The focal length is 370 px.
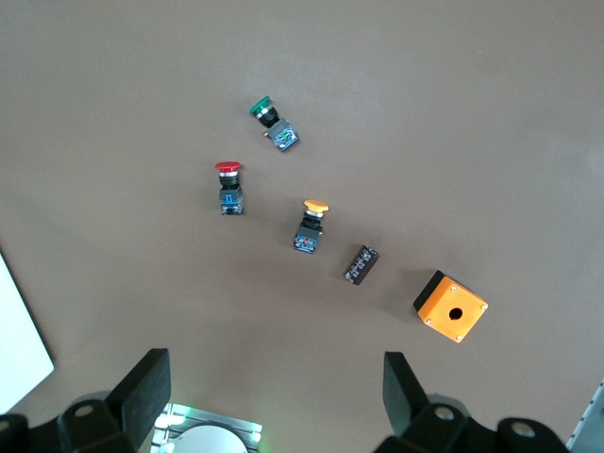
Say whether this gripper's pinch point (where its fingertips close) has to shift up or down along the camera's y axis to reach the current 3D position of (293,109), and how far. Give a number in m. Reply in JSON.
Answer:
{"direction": "up", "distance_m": 0.240}

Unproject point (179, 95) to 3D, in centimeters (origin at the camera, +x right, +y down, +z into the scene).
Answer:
(-18.9, -20.1, 55.2)

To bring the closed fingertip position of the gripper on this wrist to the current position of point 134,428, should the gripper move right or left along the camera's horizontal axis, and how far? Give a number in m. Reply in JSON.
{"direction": "left", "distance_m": 0.045}

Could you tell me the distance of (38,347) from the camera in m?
0.629

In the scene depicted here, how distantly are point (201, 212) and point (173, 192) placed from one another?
0.179 feet

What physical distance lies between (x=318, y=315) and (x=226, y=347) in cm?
17.7

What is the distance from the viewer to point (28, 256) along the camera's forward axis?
2.014 ft

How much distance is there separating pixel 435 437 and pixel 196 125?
551mm

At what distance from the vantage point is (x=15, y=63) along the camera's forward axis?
541mm

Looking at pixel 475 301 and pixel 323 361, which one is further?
pixel 323 361

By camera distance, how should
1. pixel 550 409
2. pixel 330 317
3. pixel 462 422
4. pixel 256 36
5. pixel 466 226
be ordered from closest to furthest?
pixel 462 422 < pixel 256 36 < pixel 466 226 < pixel 330 317 < pixel 550 409

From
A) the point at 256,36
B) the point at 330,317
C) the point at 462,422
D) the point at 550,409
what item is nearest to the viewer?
the point at 462,422

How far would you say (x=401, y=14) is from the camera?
1.717 ft

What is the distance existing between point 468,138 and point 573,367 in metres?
0.470

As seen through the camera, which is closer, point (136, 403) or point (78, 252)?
point (136, 403)

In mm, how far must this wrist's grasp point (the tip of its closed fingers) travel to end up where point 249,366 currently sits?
542

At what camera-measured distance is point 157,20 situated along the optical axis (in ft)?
1.727

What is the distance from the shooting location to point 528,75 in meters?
0.542

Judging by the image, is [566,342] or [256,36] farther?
[566,342]

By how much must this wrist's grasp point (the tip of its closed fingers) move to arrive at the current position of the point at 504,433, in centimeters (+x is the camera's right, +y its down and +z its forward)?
(6.4, -0.5, -6.8)

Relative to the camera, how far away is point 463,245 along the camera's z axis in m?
0.607

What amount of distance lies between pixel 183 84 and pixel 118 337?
45.1 centimetres

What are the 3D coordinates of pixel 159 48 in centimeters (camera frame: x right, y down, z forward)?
(-21.5, -26.5, 53.6)

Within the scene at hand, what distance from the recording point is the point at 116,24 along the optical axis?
52.8cm

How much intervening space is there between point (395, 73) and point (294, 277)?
36.0 centimetres

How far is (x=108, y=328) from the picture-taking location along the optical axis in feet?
2.119

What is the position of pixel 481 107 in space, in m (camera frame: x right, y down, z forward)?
(0.271, -0.185, 0.553)
